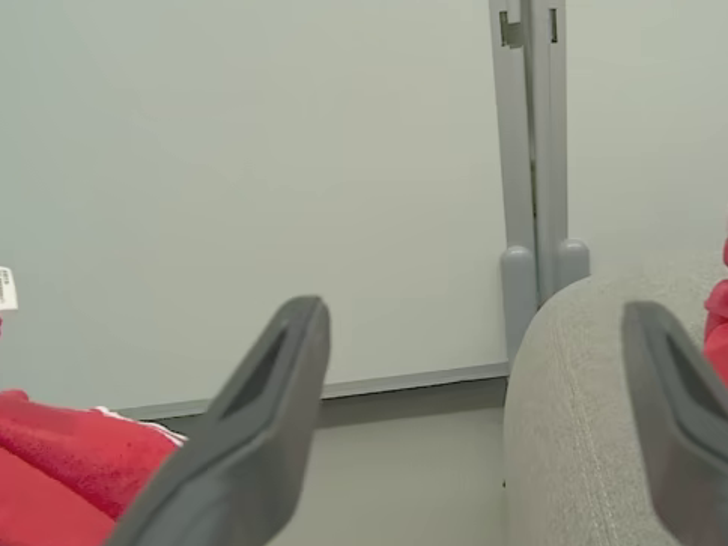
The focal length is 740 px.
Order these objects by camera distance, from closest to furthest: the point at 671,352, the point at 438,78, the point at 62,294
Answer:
the point at 671,352 → the point at 438,78 → the point at 62,294

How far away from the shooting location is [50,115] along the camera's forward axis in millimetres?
806

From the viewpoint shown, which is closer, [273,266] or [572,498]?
[572,498]

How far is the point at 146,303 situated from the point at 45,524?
2.123 ft

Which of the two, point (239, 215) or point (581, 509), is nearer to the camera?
point (581, 509)

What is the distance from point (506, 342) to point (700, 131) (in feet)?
1.107

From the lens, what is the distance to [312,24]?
29.89 inches

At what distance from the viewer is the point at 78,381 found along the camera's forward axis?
94.5cm

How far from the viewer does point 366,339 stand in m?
0.910

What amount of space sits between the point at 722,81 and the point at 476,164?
0.283m

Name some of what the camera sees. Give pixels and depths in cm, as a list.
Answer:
- grey post (549, 103): 77.9 cm
- pale wall panel (87, 20): 76.4 cm

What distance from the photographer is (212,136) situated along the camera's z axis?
0.811m

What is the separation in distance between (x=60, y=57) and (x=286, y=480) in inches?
31.20

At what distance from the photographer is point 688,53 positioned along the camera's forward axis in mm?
746

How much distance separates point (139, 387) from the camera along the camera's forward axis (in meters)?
0.947

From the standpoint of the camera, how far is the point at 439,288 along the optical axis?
878mm

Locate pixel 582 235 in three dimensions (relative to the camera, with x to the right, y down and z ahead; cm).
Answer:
(25.7, -4.3, 83.9)

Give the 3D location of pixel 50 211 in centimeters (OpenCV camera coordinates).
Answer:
(-34.4, -6.8, 85.2)
